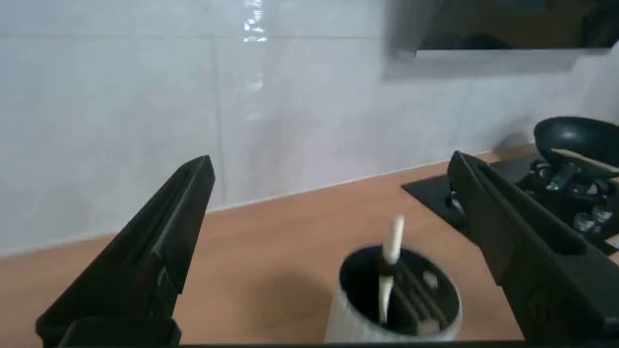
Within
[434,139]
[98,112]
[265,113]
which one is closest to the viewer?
[98,112]

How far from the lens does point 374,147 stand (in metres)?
0.97

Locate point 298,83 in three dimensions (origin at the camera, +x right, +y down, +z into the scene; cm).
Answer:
(-2.7, -21.1, 73.9)

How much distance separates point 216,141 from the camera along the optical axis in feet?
2.34

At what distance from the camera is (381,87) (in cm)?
86.4

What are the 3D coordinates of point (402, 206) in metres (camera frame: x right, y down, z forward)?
(0.264, 0.094, 0.901)

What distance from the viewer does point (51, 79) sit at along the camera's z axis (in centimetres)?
51.8

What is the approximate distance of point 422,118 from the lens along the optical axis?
3.326 ft

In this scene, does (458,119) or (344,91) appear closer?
(344,91)

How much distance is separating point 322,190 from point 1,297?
2.305 feet

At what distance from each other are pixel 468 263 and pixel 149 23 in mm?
824

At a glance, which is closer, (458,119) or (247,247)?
(247,247)

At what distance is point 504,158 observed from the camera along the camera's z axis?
4.190 feet

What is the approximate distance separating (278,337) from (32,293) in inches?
16.79

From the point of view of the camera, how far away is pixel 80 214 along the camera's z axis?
651mm

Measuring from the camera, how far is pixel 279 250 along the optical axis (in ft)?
2.27

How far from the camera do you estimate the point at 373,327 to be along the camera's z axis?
1.097ft

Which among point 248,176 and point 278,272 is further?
point 248,176

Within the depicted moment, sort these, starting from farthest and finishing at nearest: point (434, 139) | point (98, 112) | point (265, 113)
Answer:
1. point (434, 139)
2. point (265, 113)
3. point (98, 112)

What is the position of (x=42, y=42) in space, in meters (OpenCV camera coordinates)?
(-0.420, -0.206, 0.490)

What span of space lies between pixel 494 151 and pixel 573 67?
468 millimetres

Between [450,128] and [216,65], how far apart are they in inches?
32.90

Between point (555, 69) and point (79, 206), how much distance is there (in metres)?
1.65
